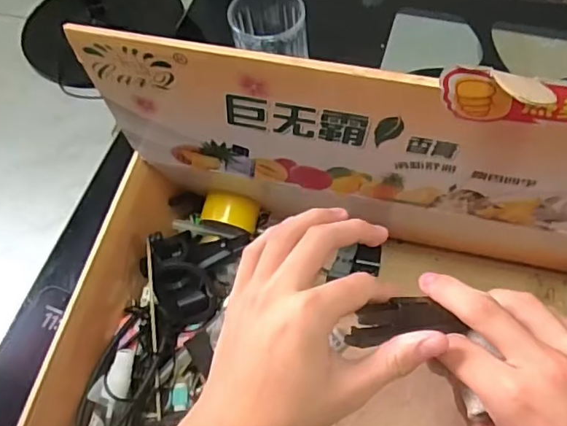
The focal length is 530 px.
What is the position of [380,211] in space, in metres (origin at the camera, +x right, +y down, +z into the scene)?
(0.097, 0.000, 0.521)

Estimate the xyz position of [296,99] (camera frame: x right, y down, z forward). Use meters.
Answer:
(0.010, -0.073, 0.355)

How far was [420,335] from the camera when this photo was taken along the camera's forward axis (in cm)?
27.8

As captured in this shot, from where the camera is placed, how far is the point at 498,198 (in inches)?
14.77

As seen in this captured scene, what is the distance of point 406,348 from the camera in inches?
10.88

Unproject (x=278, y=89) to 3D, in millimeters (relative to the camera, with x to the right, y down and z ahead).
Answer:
(-1, -78, 354)

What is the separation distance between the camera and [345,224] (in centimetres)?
31.6

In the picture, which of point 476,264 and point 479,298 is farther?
point 476,264

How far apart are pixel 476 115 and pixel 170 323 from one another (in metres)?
0.306

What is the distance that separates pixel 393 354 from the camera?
0.277m

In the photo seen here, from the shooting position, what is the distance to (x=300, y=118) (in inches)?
14.47

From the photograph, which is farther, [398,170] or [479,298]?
[398,170]

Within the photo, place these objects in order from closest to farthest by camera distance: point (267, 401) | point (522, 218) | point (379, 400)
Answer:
point (267, 401)
point (522, 218)
point (379, 400)

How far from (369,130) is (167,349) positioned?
254 millimetres

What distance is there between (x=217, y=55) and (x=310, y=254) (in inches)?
5.51

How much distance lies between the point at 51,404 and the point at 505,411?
32.9 centimetres

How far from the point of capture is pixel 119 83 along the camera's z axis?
39.5 centimetres

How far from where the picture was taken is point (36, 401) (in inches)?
15.62

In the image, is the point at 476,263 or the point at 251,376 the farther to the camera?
the point at 476,263

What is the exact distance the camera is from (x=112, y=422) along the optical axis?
0.441m

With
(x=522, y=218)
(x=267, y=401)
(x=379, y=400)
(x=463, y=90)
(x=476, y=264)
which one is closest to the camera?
(x=267, y=401)

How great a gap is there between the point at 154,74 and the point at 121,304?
0.213 m

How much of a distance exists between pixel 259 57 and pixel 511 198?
0.650ft
